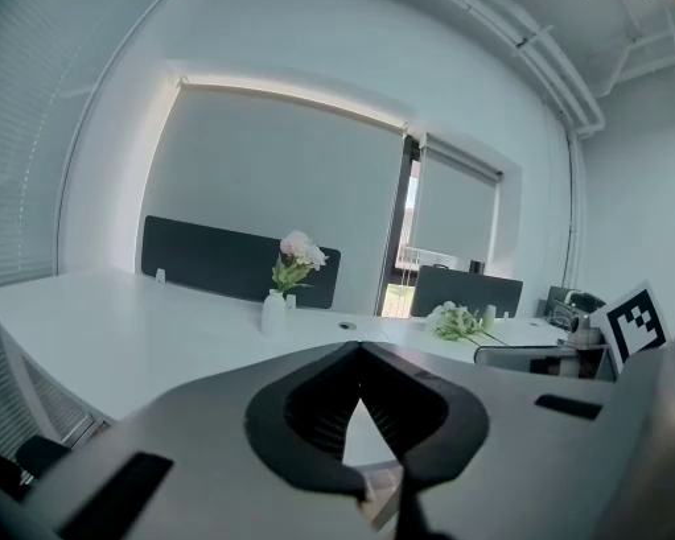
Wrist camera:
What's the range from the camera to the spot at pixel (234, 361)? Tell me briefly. Approximately 38.9 cm.
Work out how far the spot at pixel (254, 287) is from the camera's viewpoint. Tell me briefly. Approximately 71.6 cm.
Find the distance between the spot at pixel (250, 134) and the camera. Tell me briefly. About 75.9 cm from the camera.
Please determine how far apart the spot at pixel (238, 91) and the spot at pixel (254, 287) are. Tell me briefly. My estimate is 93.8 cm.
